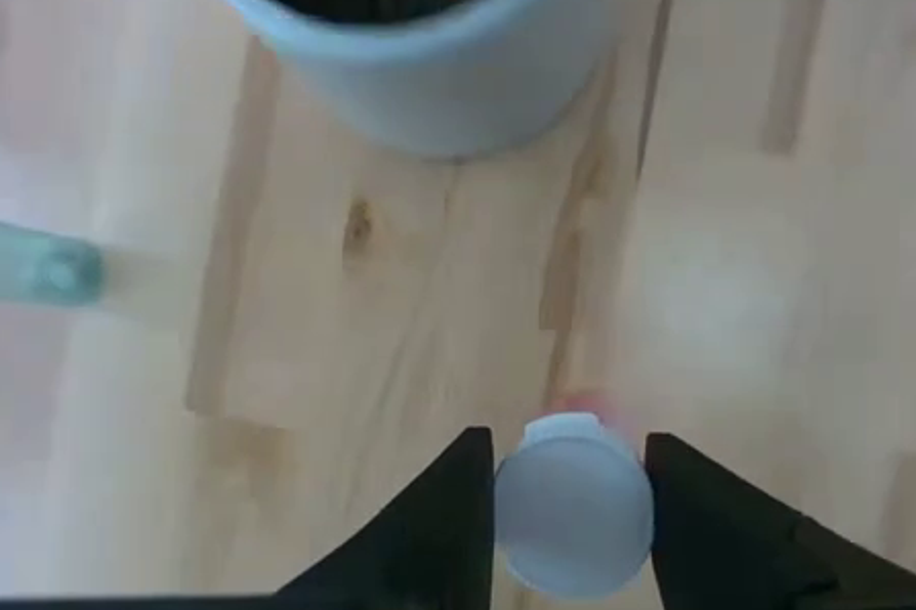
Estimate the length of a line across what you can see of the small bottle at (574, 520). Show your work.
Real size ≈ 2.8 cm
Edge pixels: (574, 412), (574, 598)
Apparent size = 598 - 412 = 186 px
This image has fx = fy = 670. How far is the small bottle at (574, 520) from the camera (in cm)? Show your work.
Distance = focal length × real size / apparent size = 670 × 2.8 / 186 = 10.1 cm
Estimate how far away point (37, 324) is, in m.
0.22
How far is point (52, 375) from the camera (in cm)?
22.0
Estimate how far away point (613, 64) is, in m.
0.20
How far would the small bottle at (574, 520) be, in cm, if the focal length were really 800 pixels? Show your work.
Distance = focal length × real size / apparent size = 800 × 2.8 / 186 = 12.0 cm
